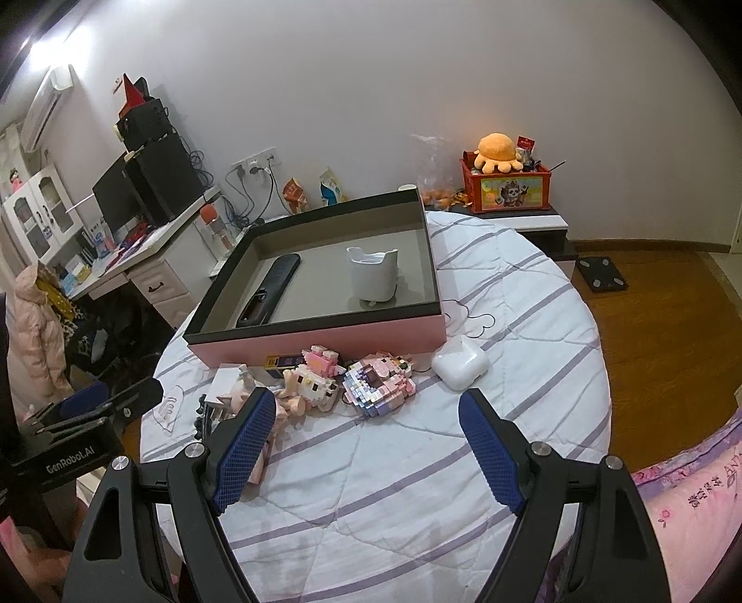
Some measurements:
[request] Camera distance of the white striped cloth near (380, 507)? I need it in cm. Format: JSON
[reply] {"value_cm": 17.1}
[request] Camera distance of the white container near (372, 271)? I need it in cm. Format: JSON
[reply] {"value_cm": 28.5}
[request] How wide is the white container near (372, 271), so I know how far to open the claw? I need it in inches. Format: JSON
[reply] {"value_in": 1.9}
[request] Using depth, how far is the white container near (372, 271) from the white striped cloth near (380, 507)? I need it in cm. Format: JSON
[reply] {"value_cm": 21.5}
